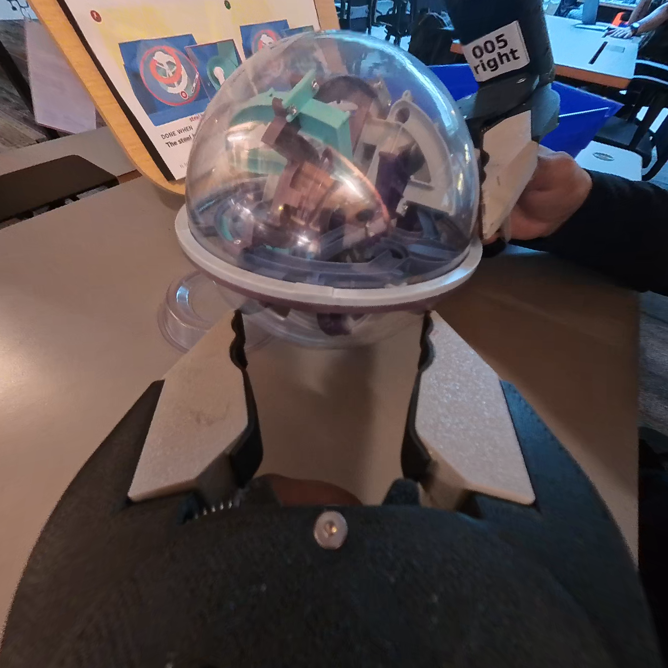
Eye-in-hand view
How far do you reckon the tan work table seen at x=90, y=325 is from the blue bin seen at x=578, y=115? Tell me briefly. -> They're about 22 inches apart.
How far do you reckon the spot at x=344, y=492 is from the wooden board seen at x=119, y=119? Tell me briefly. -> They're about 14 inches apart.
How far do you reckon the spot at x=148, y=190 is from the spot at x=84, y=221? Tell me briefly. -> They're about 3 inches apart.
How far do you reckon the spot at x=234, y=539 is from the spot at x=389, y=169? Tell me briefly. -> They're about 5 inches apart.
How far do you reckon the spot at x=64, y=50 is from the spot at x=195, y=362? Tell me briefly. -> They're about 12 inches apart.
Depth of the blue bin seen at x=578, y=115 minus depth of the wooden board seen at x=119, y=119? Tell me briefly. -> Approximately 4 inches.
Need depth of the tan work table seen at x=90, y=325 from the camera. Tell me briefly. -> Close to 9 inches.
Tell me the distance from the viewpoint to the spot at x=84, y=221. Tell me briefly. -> Looks like 12 inches.
